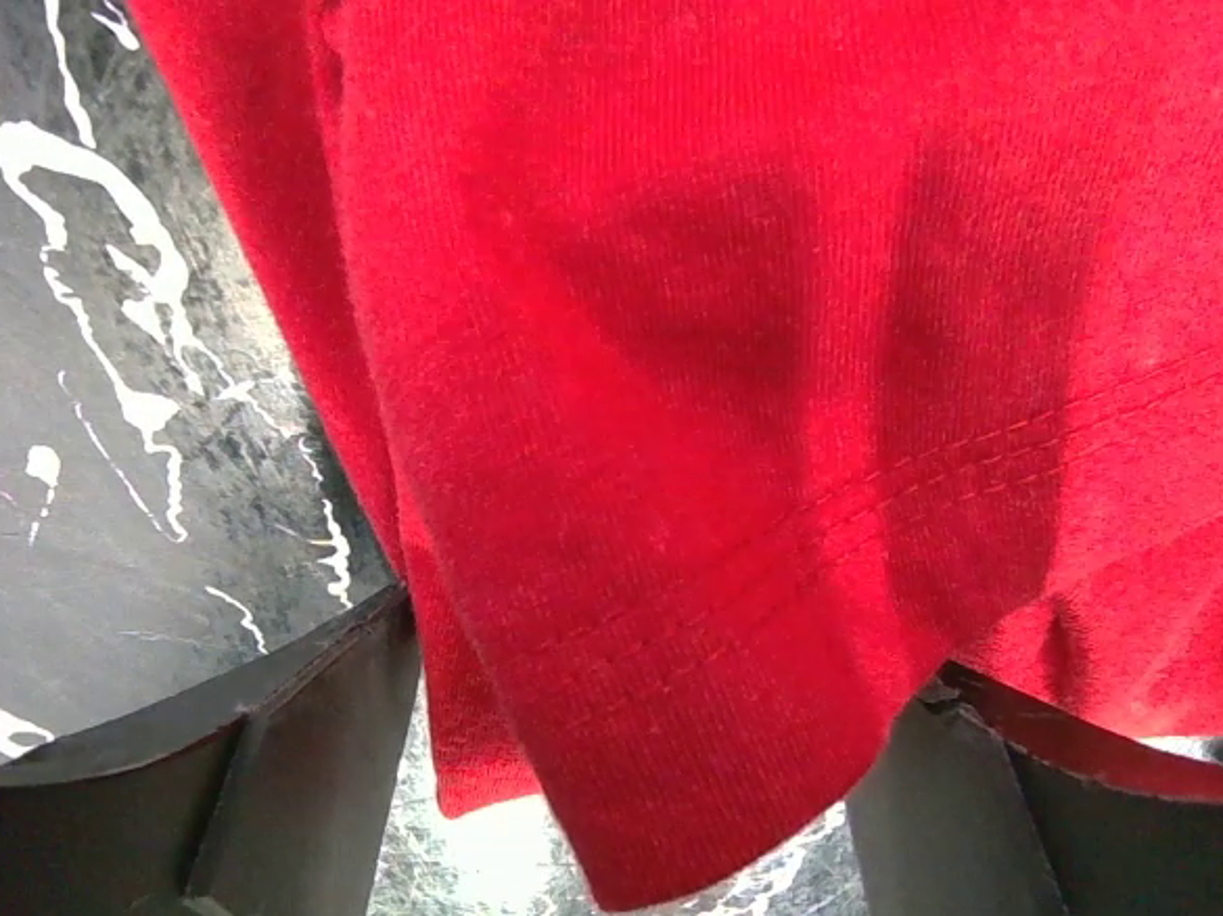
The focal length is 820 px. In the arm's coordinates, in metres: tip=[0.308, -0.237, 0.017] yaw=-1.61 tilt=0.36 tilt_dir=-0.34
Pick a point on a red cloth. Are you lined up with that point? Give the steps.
Red cloth: pixel (772, 356)
Spot straight below the gripper: (614, 592)
Offset right in the picture ≈ 0.018 m
Offset up in the picture ≈ 0.056 m
Picture right, in the arm's axes = (cos(yaw), sin(yaw)) = (cos(-1.61), sin(-1.61)) = (-0.039, -0.999)
Picture up, in the arm's axes = (-sin(yaw), cos(yaw)) = (0.999, -0.039)
Move = offset right · picture right + offset up · picture up = 0.018 · (-0.039, -0.999) + 0.056 · (0.999, -0.039) = (0.055, -0.020) m
New position = tip + move = (0.308, -0.237) + (0.055, -0.020) = (0.363, -0.257) m
Length of the move = √(0.055² + (-0.020)²) = 0.059 m
Lined up (within 0.02 m)? 0.059 ≥ 0.02, so no
